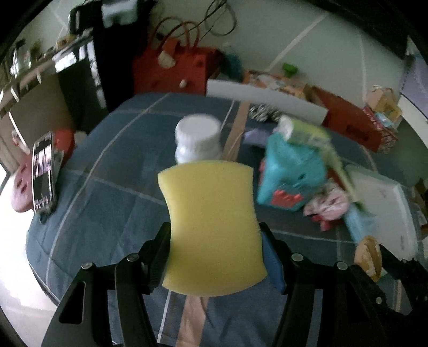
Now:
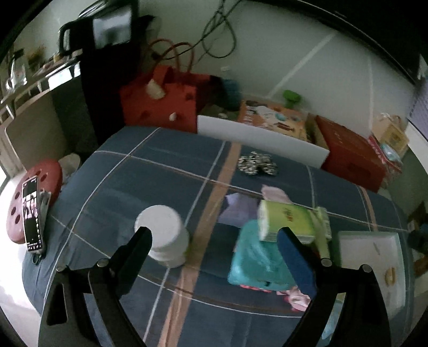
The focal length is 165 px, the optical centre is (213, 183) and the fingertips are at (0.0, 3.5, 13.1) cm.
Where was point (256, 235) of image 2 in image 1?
[282, 139]
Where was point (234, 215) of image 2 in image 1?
[256, 140]
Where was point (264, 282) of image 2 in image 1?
[298, 175]
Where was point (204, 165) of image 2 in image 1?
[219, 115]
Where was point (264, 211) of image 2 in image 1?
[285, 119]
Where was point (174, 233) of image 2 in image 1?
[214, 129]
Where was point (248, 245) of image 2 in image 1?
[277, 146]
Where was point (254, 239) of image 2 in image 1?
[281, 141]
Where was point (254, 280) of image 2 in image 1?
[289, 170]
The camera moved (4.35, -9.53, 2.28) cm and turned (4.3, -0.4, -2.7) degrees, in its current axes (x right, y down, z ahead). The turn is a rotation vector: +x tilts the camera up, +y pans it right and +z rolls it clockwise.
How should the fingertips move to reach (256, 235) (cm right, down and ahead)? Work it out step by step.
Match in image 1: (282, 139)
Lens distortion: too large to triangulate
Estimated depth ≈ 17.3 cm
Right of the camera ≈ 4.9 cm
Down from the camera ≈ 5.7 cm
From the fingertips = (right, down, depth) - fingertips = (4.9, 5.7, 17.3) - (0.0, 3.5, 13.1) = (4.9, 2.2, 4.2) cm
Is that point where the fingertips would close? no
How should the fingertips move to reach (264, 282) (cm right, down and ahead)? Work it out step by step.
Match in image 1: (298, 175)
Lens distortion: too large to triangulate
Estimated depth ≈ 14.1 cm
Right of the camera ≈ 5.3 cm
Down from the camera ≈ 10.2 cm
From the fingertips = (right, down, depth) - fingertips = (5.3, 10.2, 14.1) - (0.0, 3.5, 13.1) = (5.3, 6.7, 1.0) cm
Is that point where the fingertips would close? no
